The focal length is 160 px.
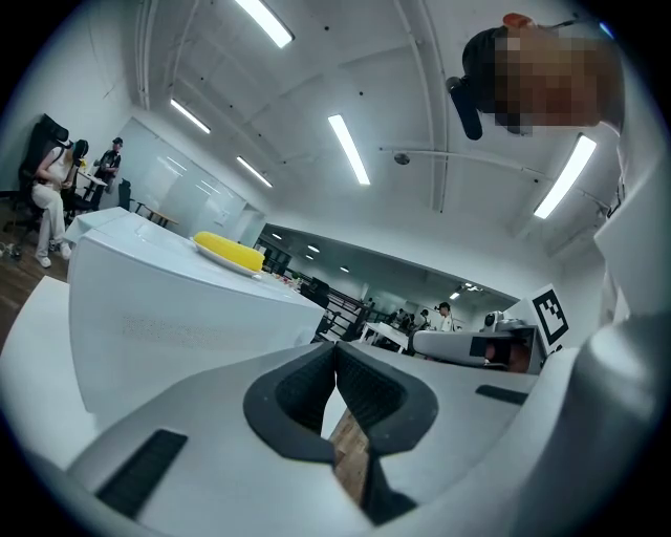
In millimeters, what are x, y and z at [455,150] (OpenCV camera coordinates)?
(1702, -1620, 1594)

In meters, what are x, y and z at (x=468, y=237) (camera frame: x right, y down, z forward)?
(2.534, -0.536, 2.446)

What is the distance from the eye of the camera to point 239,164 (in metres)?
3.939

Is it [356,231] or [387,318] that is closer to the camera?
[356,231]

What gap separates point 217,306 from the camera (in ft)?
0.630

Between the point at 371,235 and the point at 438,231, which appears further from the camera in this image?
the point at 371,235

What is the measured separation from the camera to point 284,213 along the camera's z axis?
4.973 m

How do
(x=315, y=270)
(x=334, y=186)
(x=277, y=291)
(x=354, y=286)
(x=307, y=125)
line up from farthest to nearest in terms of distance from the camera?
1. (x=315, y=270)
2. (x=354, y=286)
3. (x=334, y=186)
4. (x=307, y=125)
5. (x=277, y=291)

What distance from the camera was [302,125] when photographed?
102.46 inches

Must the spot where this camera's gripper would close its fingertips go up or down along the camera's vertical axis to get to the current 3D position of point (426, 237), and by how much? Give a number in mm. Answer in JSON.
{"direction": "up", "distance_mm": 612}

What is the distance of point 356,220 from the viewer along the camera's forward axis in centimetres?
363.5

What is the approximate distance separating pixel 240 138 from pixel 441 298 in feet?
23.667

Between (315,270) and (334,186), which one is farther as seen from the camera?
(315,270)

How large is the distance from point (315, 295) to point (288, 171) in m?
4.232

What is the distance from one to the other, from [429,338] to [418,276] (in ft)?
15.186

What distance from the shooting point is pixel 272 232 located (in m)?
5.345

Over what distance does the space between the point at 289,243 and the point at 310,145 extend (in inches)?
136.04

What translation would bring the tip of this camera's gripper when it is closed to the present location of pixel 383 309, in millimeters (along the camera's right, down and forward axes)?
(1409, 1221, 4253)

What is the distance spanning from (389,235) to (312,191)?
108.26 inches

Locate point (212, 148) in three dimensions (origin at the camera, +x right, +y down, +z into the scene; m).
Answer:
(-3.393, -3.281, 3.140)

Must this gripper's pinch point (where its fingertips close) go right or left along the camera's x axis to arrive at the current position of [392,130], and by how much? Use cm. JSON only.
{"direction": "right", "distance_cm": 93.0}

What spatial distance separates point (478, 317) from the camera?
372.7 centimetres

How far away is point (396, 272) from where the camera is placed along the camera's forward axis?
172.60 inches

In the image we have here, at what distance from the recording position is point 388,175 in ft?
9.395

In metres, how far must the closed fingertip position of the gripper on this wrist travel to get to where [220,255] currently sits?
0.286

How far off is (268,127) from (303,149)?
3.390 feet

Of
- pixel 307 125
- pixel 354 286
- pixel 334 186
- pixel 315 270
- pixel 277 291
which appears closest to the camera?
pixel 277 291
